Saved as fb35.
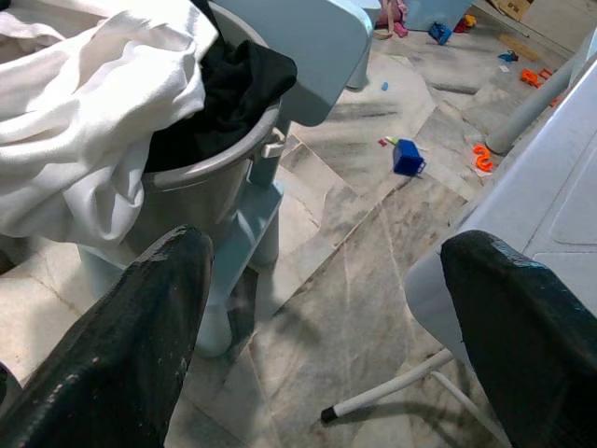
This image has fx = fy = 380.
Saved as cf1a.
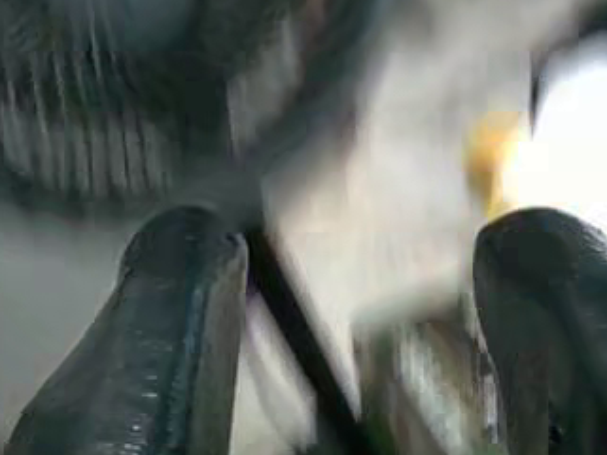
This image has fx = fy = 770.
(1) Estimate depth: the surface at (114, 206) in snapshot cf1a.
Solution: 14 inches
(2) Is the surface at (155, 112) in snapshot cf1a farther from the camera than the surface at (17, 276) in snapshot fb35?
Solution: No
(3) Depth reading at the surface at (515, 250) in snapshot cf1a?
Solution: 3 inches
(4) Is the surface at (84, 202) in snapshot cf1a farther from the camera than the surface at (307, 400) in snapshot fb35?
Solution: No
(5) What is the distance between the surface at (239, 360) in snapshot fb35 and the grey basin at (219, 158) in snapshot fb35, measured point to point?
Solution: 24 inches
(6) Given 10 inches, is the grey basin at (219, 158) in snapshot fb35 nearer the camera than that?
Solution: No
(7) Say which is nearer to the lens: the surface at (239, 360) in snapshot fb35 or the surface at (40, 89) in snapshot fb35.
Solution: The surface at (40, 89) in snapshot fb35
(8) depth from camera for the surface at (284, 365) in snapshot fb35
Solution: 34 inches
